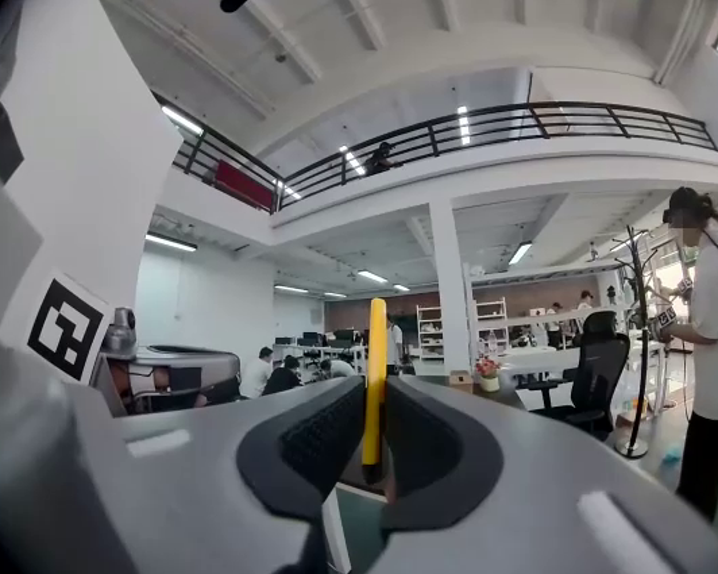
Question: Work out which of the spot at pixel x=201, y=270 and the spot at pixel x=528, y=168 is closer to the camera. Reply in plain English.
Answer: The spot at pixel x=528, y=168 is closer to the camera.

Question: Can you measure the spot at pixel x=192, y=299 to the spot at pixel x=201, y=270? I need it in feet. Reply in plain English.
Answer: They're about 1.6 ft apart.

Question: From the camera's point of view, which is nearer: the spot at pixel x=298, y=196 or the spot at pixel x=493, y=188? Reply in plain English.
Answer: Pretty sure it's the spot at pixel x=493, y=188.

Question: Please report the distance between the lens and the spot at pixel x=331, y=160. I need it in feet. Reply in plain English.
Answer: Roughly 8.6 ft.

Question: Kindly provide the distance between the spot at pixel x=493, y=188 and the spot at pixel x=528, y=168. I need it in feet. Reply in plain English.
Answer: Estimated: 1.4 ft.

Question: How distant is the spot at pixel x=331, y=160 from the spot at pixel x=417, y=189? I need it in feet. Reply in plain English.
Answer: Looks like 5.0 ft.

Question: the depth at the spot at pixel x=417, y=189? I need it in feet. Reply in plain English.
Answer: Somewhere near 5.9 ft.

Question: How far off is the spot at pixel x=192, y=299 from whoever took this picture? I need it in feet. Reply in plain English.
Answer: Close to 9.0 ft.

